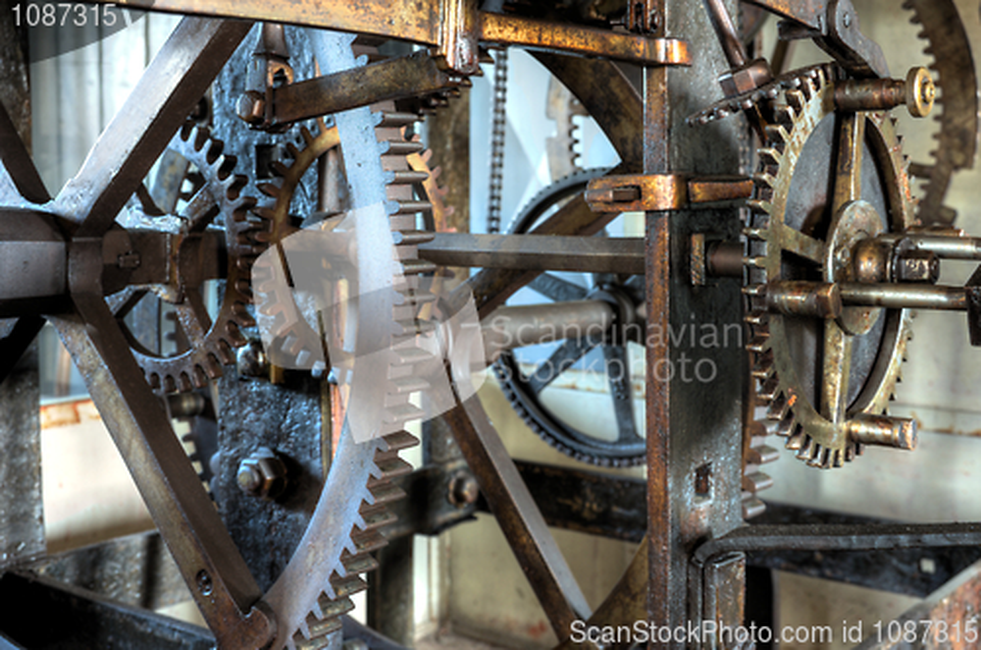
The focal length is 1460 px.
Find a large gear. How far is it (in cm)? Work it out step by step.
Pixel: (817, 256)
Opposite edges: (821, 79), (821, 464)
Span in pixels = 464 - 79 = 385 px
Actual span ≈ 26.8 cm
Depth = focal length · actual span / span in pixels = 1460 · 26.8 / 385 = 101.6 cm
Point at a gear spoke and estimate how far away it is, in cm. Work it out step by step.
Pixel: (148, 122)
Opposite edges: (75, 222), (222, 20)
Span in pixels = √((222 - 75)² + (222 - 20)²) = 250 px
Actual span ≈ 19.9 cm
Depth = focal length · actual span / span in pixels = 1460 · 19.9 / 250 = 116.2 cm
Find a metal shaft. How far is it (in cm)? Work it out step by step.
Pixel: (905, 297)
Opposite edges: (842, 293), (966, 299)
Span in pixels = √((966 - 842)² + (299 - 293)²) = 124 px
Actual span ≈ 8.2 cm
Depth = focal length · actual span / span in pixels = 1460 · 8.2 / 124 = 96.5 cm
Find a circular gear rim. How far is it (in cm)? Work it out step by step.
Pixel: (768, 270)
Opposite edges: (815, 466), (823, 73)
Span in pixels = √((823 - 815)² + (466 - 73)²) = 393 px
Actual span ≈ 26.5 cm
Depth = focal length · actual span / span in pixels = 1460 · 26.5 / 393 = 98.4 cm
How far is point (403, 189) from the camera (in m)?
1.069
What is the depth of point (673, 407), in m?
1.024
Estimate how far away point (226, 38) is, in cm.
111.0
